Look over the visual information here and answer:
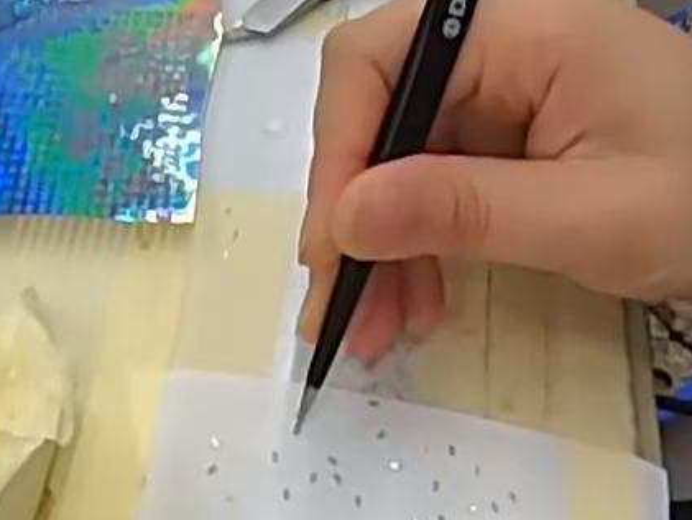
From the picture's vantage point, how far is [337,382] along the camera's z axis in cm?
26.2

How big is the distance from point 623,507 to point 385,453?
0.163 ft

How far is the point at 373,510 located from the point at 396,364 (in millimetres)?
36

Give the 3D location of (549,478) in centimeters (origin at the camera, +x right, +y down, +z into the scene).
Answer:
(4.2, 4.4, 25.2)

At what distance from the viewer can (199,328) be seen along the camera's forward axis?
0.877 ft

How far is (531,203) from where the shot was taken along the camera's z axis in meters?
0.23

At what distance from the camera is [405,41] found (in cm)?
22.8

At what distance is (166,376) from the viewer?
25.9 centimetres

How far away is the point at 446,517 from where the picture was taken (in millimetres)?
245

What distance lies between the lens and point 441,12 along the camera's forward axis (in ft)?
0.74

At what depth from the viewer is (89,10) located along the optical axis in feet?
1.04

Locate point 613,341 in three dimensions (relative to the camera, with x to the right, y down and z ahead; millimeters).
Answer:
(60, 18, 273)

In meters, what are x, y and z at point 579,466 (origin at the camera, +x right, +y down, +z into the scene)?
(0.048, 0.042, 0.255)

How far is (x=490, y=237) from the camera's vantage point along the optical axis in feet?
0.77

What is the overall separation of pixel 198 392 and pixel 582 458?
0.271 feet

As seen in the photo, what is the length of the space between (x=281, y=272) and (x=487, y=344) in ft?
0.16

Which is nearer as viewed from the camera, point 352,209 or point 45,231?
point 352,209

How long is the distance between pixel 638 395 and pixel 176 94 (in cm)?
13.5

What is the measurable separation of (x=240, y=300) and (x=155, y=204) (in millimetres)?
31
